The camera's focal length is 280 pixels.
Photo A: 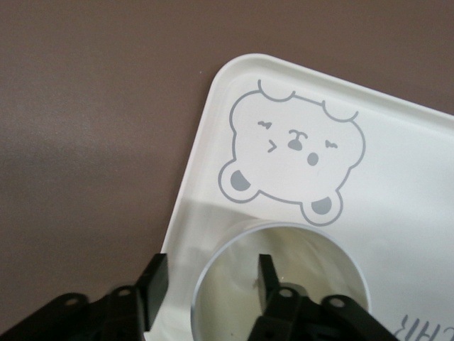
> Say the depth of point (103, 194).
Estimated at 19.5 centimeters.
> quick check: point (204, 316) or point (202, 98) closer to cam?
Point (204, 316), by the look of it.
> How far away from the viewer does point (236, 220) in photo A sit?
Its depth is about 19.7 centimeters.
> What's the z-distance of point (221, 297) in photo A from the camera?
The camera is 18.1 centimeters from point (221, 297) in photo A.
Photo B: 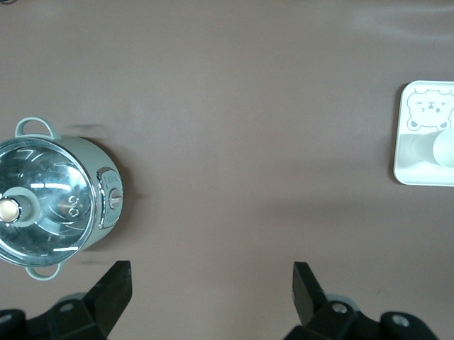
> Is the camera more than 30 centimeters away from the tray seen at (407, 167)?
Yes.
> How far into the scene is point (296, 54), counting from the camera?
Close to 58.5 centimeters.
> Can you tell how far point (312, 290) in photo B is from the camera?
It's 11.9 centimeters away.
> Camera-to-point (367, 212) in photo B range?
Approximately 61.4 centimeters.
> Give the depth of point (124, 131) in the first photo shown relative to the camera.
It's 19.8 centimeters away.
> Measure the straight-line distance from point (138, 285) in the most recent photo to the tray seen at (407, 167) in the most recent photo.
67.0 centimeters
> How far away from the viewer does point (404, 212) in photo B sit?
It's 61.2 centimeters away.
